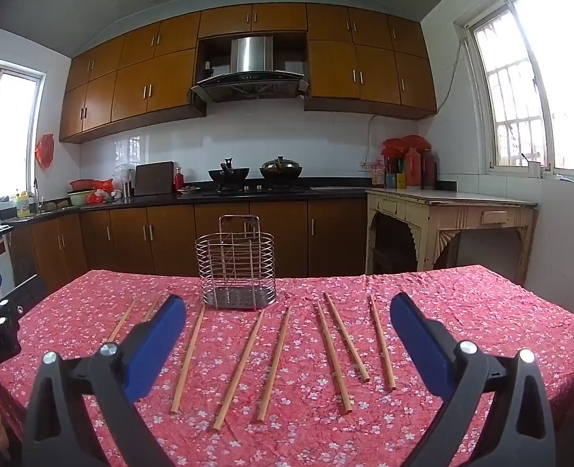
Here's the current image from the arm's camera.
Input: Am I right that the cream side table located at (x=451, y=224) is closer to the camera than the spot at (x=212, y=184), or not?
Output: yes
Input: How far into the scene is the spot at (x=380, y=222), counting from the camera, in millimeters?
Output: The depth is 1502 millimeters.
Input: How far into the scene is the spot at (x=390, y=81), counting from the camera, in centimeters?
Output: Somewhere near 157.4 centimeters.
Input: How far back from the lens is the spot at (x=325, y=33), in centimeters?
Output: It's 147.4 centimeters away.
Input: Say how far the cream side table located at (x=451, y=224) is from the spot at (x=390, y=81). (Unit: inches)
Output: ~56.1 inches
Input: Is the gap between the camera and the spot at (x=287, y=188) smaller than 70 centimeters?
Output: no
